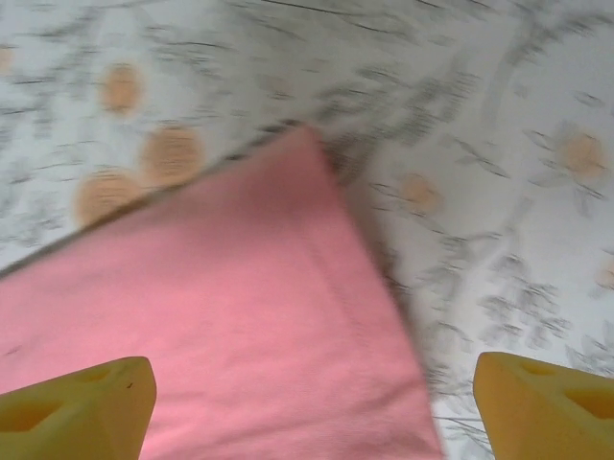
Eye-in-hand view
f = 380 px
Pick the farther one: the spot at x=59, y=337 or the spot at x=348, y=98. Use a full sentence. When the spot at x=59, y=337 and the spot at x=348, y=98 are compared by camera distance, the farther is the spot at x=59, y=337.
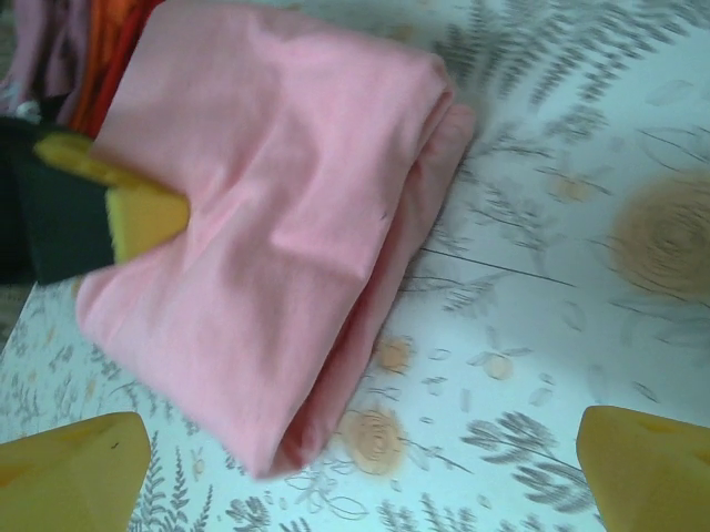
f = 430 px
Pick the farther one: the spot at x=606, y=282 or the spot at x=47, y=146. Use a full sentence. When the spot at x=606, y=282 and the spot at x=47, y=146 are compared by camera distance, the farther is the spot at x=47, y=146.
